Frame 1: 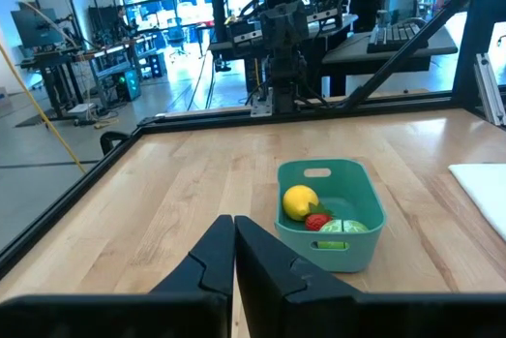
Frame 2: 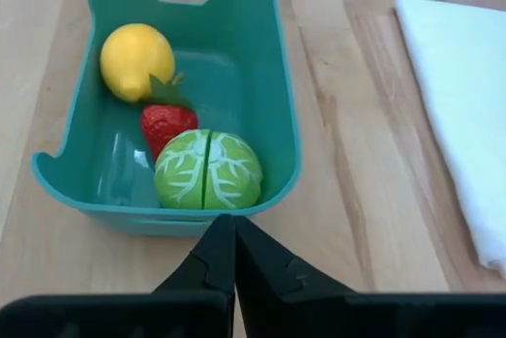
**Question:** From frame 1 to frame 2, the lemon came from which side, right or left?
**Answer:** right

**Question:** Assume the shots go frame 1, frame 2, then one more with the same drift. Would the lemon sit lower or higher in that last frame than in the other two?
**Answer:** higher

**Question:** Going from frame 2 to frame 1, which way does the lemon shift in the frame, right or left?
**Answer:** right

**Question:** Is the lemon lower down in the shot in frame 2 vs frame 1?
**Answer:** no

